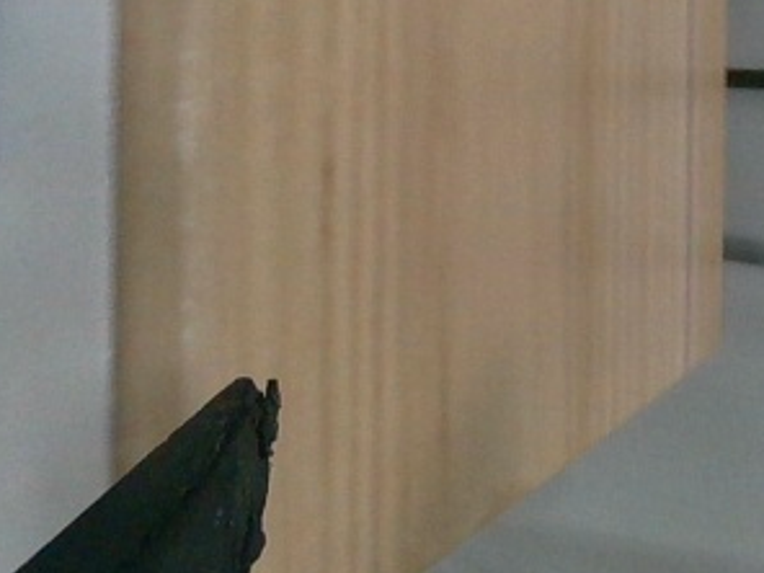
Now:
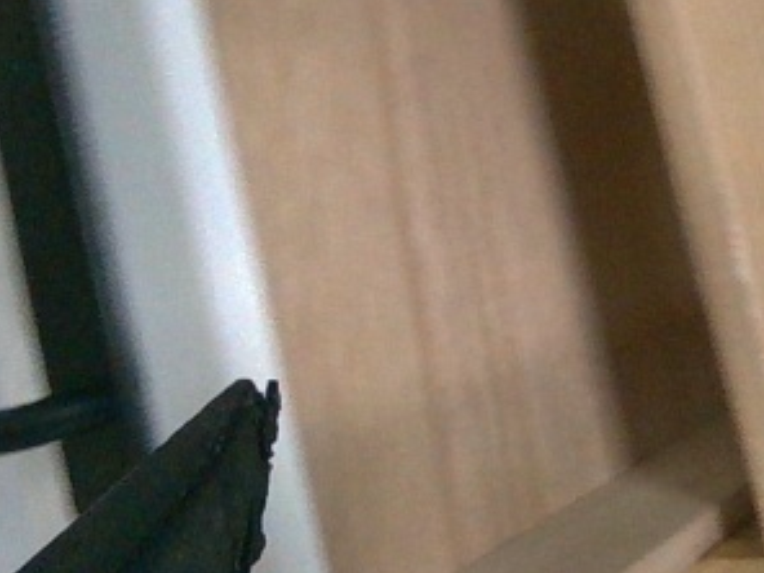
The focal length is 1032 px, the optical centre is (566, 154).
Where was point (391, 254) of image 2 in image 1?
out of view
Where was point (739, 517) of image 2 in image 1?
hidden
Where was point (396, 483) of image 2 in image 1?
out of view
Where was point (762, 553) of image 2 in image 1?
out of view
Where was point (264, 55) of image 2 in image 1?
out of view
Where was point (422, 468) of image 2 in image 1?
out of view
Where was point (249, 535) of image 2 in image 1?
on the gripper
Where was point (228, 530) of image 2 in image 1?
on the gripper
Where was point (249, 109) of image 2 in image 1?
out of view
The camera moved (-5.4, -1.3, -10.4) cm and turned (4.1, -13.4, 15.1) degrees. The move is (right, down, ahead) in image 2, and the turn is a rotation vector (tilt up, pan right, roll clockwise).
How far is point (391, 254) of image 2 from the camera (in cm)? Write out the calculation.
Same point in image 1: out of view, so can't triangulate
Depth ≈ 26.4 cm
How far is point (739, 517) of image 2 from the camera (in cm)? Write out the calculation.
Same point in image 1: hidden, so can't triangulate
Depth ≈ 25.9 cm
